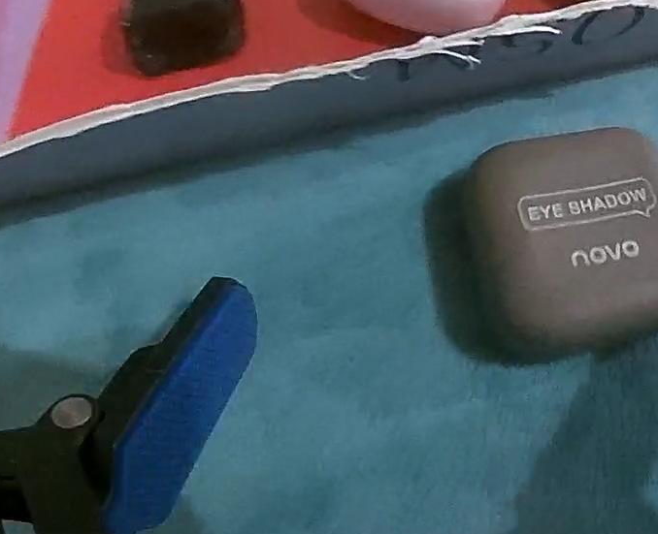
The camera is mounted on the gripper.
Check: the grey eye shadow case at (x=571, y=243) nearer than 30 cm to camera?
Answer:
Yes
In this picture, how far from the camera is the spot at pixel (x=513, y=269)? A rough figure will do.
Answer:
11 cm
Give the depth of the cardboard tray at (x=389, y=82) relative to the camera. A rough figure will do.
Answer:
12 cm
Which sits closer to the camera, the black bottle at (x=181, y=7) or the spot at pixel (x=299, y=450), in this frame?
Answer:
The spot at pixel (x=299, y=450)
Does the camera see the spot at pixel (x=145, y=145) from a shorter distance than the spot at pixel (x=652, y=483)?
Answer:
No
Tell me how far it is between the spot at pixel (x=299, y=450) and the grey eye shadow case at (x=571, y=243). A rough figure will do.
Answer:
7 cm
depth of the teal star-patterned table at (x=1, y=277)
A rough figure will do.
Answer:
15 cm
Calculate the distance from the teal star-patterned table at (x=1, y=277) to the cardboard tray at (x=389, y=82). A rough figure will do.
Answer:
12 cm
